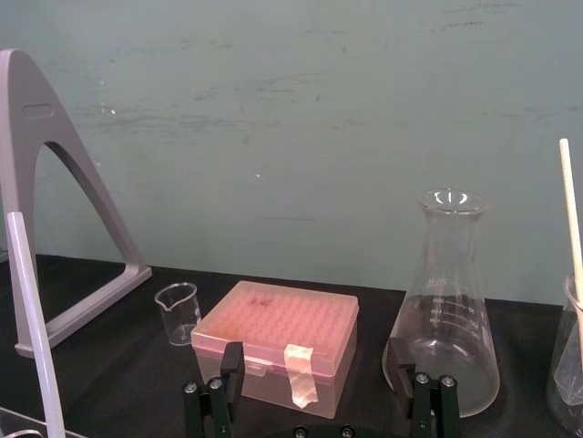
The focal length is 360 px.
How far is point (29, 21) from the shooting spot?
2.381ft

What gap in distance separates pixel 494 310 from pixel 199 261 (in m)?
0.639

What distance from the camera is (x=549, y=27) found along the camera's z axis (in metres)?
0.472

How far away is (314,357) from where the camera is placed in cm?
24.4

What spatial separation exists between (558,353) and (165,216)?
2.472 feet

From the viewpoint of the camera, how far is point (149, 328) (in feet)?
1.241

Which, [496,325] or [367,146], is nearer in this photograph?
[496,325]

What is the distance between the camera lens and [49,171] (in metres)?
0.881

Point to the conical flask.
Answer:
(449, 311)

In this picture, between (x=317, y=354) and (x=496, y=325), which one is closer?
(x=317, y=354)

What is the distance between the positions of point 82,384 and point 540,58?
0.662 metres

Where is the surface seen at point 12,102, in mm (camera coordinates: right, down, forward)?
(-246, -106, 309)

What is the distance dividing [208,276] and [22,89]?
273mm

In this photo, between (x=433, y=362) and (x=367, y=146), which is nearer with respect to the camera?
(x=433, y=362)

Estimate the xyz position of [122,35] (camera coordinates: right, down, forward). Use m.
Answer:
(-0.327, -0.359, 0.673)

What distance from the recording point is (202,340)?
0.902 feet

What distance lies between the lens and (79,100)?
2.506ft

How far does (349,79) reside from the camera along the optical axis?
1.894 feet
